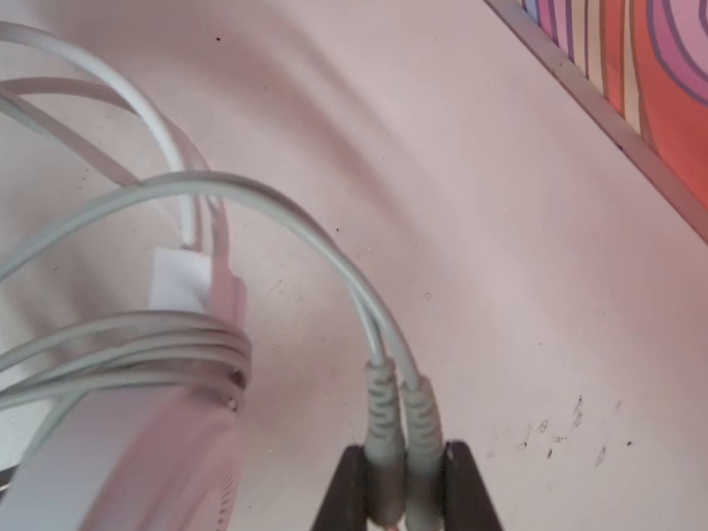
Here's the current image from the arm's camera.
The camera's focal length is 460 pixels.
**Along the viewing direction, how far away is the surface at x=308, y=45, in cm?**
30.2 centimetres

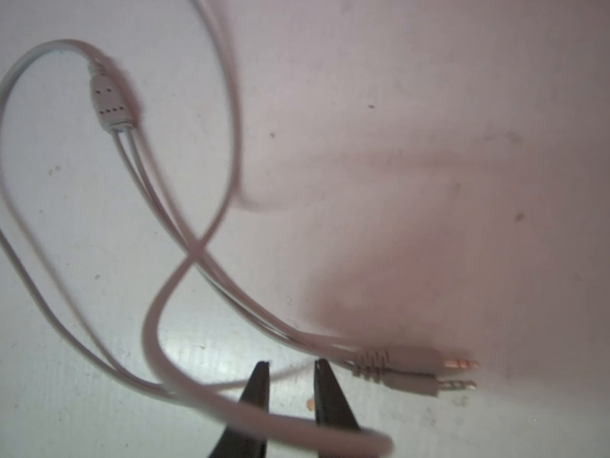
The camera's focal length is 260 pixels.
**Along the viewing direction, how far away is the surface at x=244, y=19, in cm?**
11.9 centimetres

